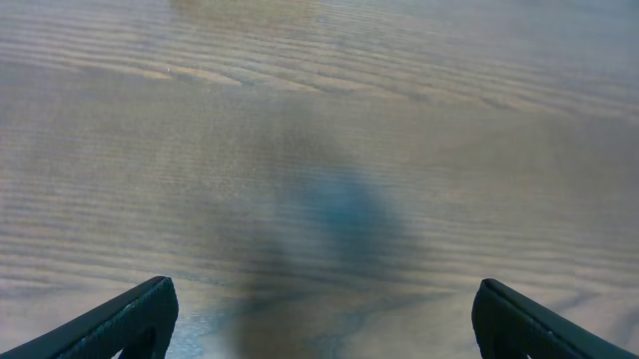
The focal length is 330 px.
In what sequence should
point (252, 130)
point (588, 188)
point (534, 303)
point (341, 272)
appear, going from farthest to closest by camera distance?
point (588, 188) > point (252, 130) > point (341, 272) > point (534, 303)

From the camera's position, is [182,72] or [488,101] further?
[488,101]

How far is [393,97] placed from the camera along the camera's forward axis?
314 millimetres

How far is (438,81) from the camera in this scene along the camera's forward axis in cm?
33.4

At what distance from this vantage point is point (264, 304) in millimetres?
211

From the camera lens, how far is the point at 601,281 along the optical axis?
253mm

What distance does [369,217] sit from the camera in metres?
0.251

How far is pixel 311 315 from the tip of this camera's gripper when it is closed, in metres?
0.129

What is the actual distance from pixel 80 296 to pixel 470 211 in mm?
283

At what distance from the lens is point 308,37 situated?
1.110ft

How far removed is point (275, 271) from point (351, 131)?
0.453 feet

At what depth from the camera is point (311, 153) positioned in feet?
0.889

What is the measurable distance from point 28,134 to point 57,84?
0.170ft

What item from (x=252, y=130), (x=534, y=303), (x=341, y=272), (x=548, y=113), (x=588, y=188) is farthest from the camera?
(x=548, y=113)

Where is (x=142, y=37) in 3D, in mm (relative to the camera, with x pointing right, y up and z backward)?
(-172, 136, -307)

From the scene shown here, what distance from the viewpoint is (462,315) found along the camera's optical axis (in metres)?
0.225

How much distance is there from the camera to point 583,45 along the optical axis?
401 mm

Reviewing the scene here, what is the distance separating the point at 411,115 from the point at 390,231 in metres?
0.121

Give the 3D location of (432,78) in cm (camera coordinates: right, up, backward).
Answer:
(11.5, 10.5, -33.5)

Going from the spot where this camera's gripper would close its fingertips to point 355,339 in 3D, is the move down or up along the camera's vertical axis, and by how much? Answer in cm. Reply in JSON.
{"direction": "down", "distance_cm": 7.0}

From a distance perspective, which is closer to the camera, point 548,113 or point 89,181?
point 89,181

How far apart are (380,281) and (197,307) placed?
0.123 meters

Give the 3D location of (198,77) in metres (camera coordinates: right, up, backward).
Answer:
(-0.112, 0.093, -0.293)

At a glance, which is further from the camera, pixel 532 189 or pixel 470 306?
pixel 532 189

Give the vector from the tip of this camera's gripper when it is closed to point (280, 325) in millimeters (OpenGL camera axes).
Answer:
(-26, -59, -111)

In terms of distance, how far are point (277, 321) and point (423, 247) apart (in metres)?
0.119

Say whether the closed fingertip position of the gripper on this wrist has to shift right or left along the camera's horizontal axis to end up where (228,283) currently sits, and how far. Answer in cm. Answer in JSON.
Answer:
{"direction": "left", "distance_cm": 6.1}
